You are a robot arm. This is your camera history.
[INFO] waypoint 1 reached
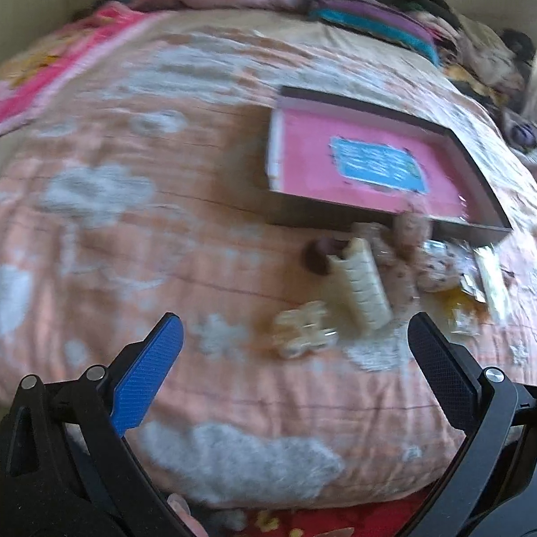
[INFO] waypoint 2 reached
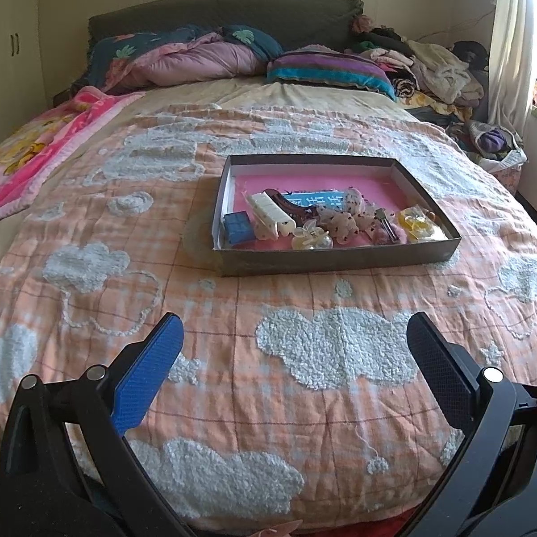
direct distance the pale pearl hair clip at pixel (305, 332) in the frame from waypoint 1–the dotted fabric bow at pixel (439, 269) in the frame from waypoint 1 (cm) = 13
